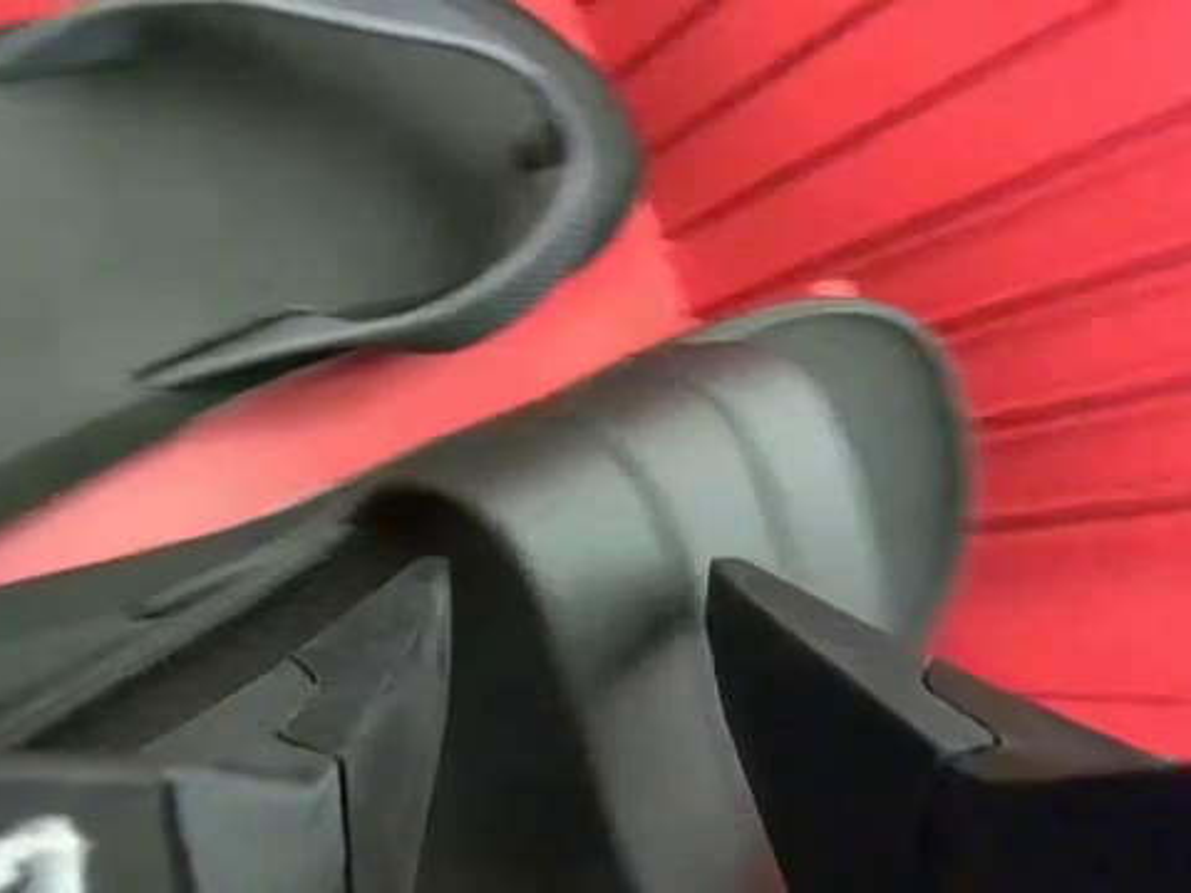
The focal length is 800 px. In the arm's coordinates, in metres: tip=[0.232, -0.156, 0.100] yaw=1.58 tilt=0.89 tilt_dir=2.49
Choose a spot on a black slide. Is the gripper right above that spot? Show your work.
Black slide: at (68, 219)
Where the gripper would land: (577, 583)
Gap right in the image ~ -0.060 m
Gap up in the image ~ 0.076 m
Image right, in the arm's axes = (cos(yaw), sin(yaw)) = (cos(1.58), sin(1.58)) = (-0.009, 1.000)
Image up, in the arm's axes = (-sin(yaw), cos(yaw)) = (-1.000, -0.009)
Move = gap right * image right + gap up * image up = -0.060 * (-0.009, 1.000) + 0.076 * (-1.000, -0.009) = (-0.075, -0.061) m
New position = tip + move = (0.232, -0.156) + (-0.075, -0.061) = (0.157, -0.217) m
Distance to move = sqrt((-0.075)**2 + (-0.061)**2) = 0.097 m
Lined up (within 0.02 m)? 0.097 >= 0.02, so no
